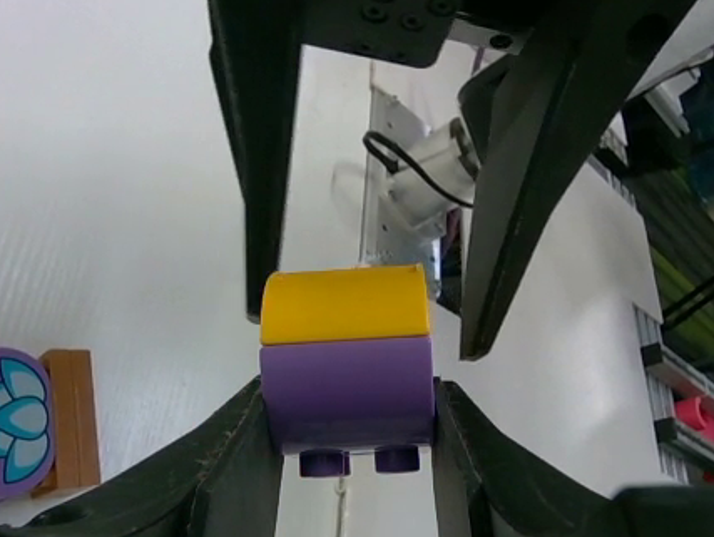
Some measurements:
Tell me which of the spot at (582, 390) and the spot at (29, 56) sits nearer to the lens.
spot at (29, 56)
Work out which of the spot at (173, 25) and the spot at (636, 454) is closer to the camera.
spot at (173, 25)
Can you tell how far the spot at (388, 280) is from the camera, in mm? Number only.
126
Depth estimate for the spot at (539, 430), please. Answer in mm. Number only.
609
